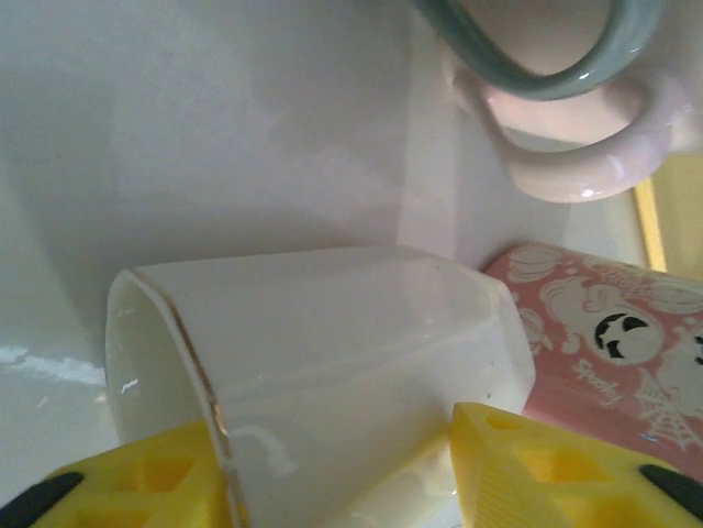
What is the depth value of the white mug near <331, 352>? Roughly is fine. About 3in.
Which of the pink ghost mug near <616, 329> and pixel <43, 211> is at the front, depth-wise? Pixel <43, 211>.
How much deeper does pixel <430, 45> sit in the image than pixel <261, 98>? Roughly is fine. About 1in.
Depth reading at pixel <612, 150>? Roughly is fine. About 4in.
